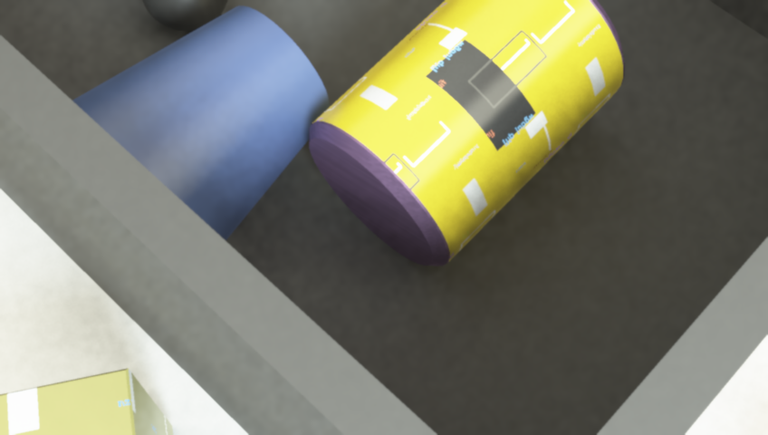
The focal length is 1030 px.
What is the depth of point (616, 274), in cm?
42.0
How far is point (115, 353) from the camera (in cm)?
41.1
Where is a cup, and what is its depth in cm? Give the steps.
Position in the image: (215, 113)
Edges: (160, 49), (286, 165)
Size in pixels = √((286 - 160)² + (165 - 49)²) = 171 px
Actual size ≈ 6.4 cm
Distance = focal length · actual size / size in pixels = 1030 · 6.4 / 171 = 38.5 cm
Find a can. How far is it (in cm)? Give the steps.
Position in the image: (465, 117)
Edges: (405, 37), (538, 170)
Size in pixels = √((538 - 405)² + (170 - 37)²) = 188 px
Actual size ≈ 7.1 cm
Distance = focal length · actual size / size in pixels = 1030 · 7.1 / 188 = 38.9 cm
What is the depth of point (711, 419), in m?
0.396
